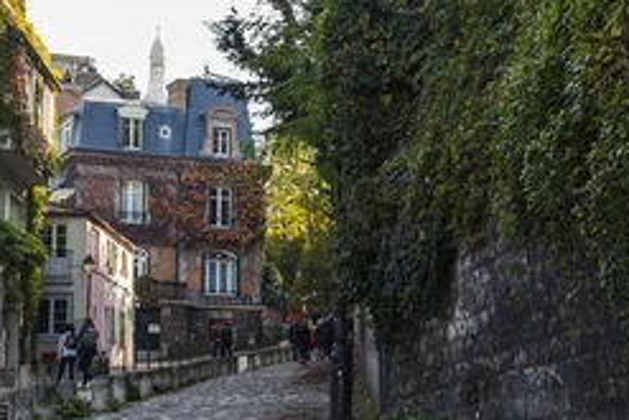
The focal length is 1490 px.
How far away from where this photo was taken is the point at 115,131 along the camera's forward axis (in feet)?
234

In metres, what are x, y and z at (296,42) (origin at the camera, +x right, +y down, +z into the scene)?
(-0.25, -2.43, 21.60)

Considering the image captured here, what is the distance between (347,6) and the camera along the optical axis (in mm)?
16238

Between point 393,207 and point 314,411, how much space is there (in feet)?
23.1

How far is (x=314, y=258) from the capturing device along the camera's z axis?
3585 cm

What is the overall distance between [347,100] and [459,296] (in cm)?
320

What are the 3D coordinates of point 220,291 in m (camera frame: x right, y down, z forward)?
(-4.38, 3.81, 70.03)

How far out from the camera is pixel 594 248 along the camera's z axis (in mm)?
9388

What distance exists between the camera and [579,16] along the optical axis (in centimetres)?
959

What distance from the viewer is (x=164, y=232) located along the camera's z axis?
70190mm

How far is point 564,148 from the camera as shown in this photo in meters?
9.72

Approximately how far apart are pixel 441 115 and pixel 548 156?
13.0 feet

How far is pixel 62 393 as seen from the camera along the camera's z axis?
23.1m

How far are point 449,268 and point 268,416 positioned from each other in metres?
7.69

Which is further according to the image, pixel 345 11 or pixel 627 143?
pixel 345 11

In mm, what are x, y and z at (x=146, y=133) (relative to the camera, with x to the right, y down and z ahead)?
(-7971, -3640, 71737)

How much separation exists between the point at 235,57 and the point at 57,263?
3510 cm

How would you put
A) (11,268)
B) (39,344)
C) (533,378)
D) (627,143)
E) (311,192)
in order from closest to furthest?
1. (627,143)
2. (533,378)
3. (311,192)
4. (11,268)
5. (39,344)

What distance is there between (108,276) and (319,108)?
4569 centimetres

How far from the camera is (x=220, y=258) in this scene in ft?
230

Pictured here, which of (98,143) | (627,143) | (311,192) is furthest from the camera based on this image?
(98,143)

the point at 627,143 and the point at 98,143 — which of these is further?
the point at 98,143

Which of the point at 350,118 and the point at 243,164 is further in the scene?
the point at 243,164
